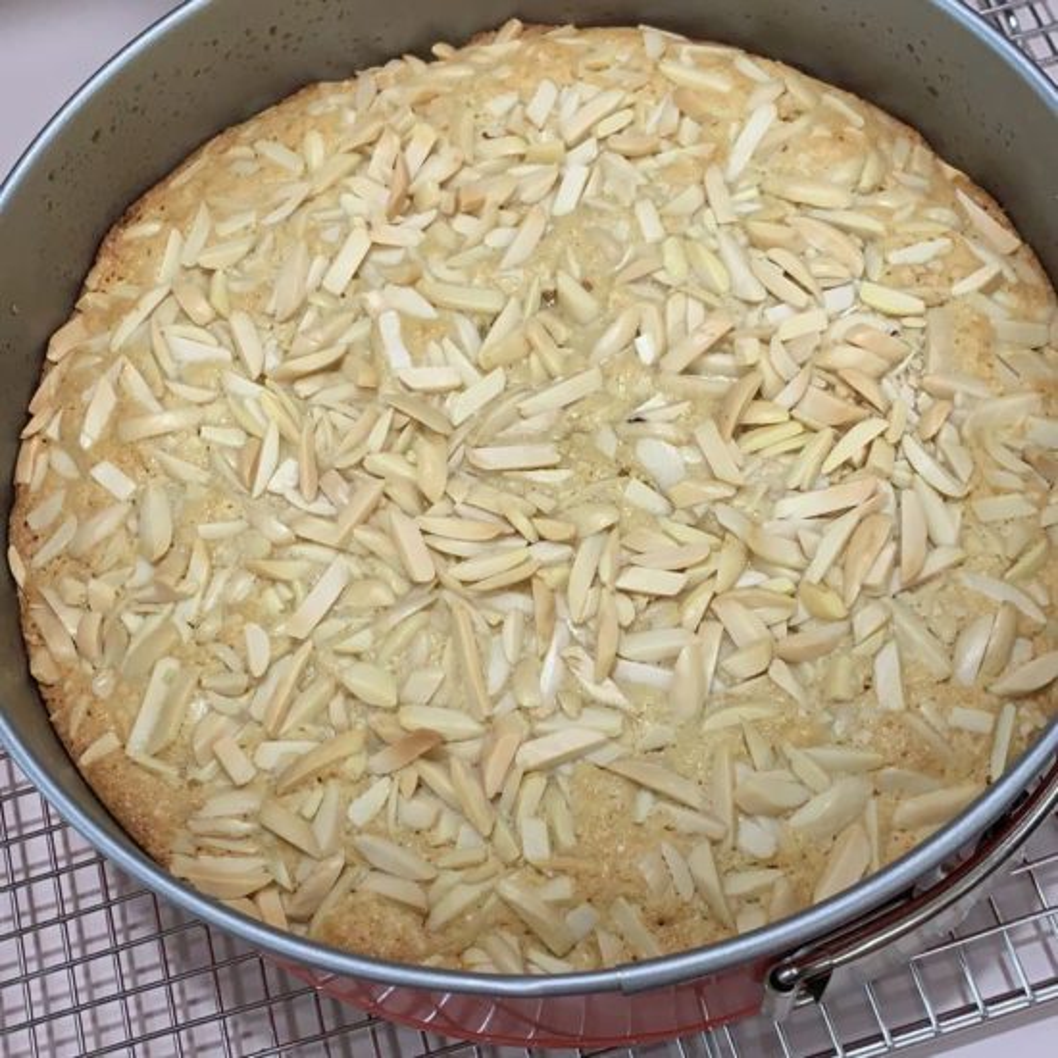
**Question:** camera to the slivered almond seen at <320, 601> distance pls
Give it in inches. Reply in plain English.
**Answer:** Somewhere near 20.2 inches.

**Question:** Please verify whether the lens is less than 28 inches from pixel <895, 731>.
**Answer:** yes

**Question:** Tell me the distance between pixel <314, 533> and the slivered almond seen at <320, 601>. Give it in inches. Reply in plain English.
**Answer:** Best guess: 0.6 inches.

